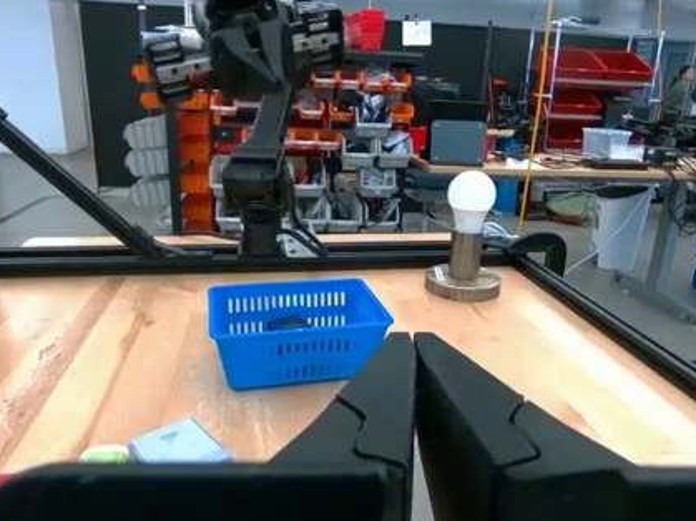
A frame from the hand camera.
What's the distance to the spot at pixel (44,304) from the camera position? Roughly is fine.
24 in
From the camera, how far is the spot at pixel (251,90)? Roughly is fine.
18 in
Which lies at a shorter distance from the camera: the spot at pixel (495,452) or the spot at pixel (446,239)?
the spot at pixel (495,452)
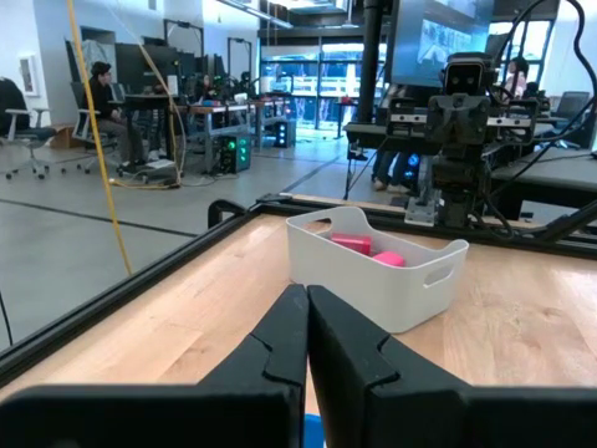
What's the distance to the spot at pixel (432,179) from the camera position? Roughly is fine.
29 in
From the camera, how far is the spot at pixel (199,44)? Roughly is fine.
213 in
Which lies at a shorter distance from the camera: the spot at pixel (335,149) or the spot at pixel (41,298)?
the spot at pixel (41,298)
